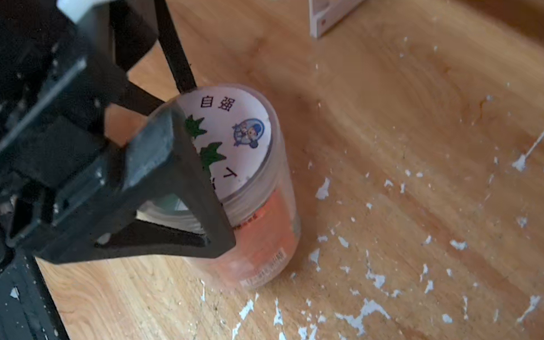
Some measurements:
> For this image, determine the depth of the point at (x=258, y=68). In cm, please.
about 37.9 cm
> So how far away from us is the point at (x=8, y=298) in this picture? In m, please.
about 0.299 m
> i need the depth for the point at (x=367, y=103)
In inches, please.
about 13.4 in
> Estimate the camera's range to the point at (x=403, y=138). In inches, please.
about 12.5 in
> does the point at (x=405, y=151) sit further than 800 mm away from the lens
no
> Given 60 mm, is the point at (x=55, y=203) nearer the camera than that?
no
